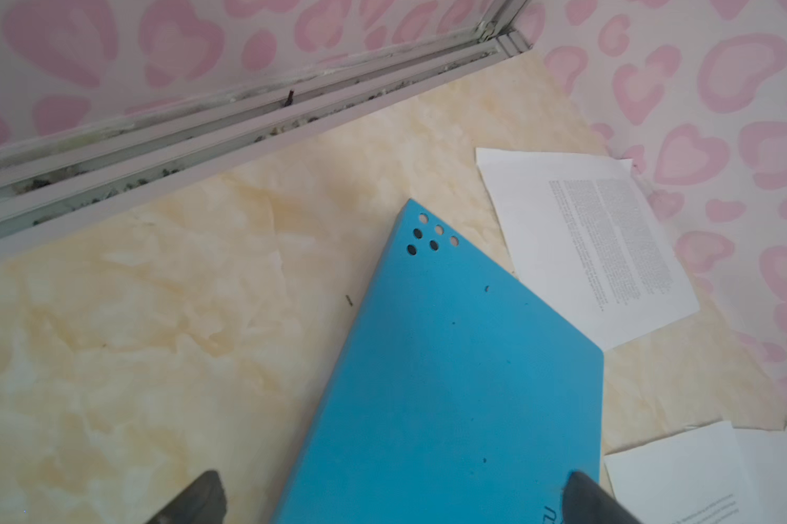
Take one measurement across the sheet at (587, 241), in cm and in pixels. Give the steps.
True span ≈ 21.0 cm
Edge pixels: (548, 153), (630, 340)
Span in pixels = sqrt((630 - 548)^2 + (340 - 153)^2) = 204 px
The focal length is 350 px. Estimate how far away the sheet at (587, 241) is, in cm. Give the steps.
Distance from the camera = focal length * true span / span in pixels = 350 * 21.0 / 204 = 36.0 cm
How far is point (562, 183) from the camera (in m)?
0.399
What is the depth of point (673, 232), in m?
0.480
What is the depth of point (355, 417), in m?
0.202
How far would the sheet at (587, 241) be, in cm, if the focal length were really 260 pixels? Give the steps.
Distance from the camera = focal length * true span / span in pixels = 260 * 21.0 / 204 = 26.8 cm
